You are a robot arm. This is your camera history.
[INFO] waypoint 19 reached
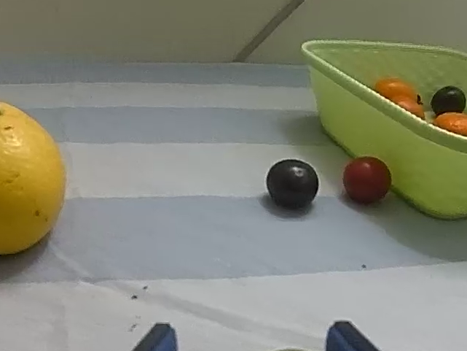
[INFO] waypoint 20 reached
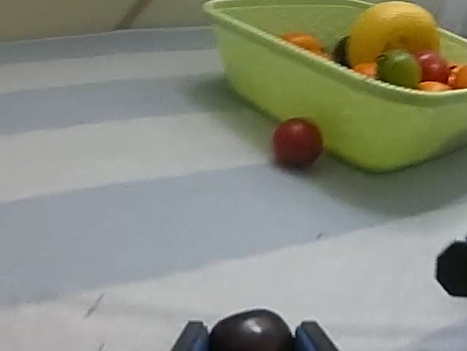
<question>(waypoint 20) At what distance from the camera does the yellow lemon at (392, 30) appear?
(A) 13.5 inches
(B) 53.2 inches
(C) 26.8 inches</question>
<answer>A</answer>
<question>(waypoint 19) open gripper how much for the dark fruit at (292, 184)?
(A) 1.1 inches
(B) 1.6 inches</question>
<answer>A</answer>
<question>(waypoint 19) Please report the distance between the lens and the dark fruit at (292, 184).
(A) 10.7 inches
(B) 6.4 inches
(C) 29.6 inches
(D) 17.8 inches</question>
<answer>A</answer>
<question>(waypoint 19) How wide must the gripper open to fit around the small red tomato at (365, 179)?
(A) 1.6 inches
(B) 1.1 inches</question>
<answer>B</answer>
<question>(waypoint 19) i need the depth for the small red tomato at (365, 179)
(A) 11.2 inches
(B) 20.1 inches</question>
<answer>A</answer>
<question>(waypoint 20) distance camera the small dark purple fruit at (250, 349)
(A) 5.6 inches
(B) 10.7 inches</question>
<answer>A</answer>
